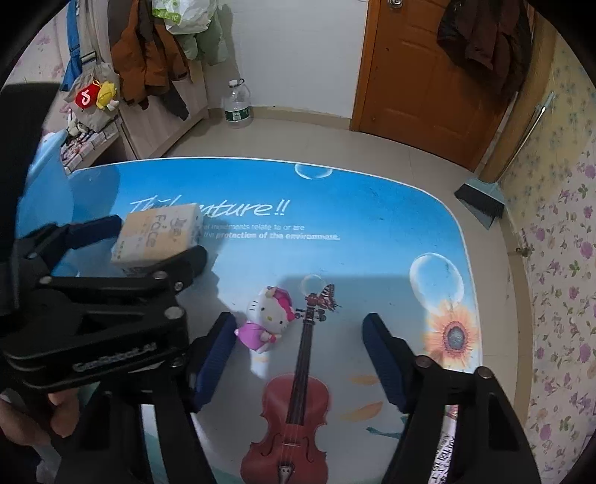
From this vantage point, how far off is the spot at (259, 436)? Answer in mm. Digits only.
92
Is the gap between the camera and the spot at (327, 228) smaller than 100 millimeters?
No.
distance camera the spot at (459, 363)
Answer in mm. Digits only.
111
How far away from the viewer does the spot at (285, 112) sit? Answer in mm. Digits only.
1271
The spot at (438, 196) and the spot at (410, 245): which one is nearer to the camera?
spot at (410, 245)
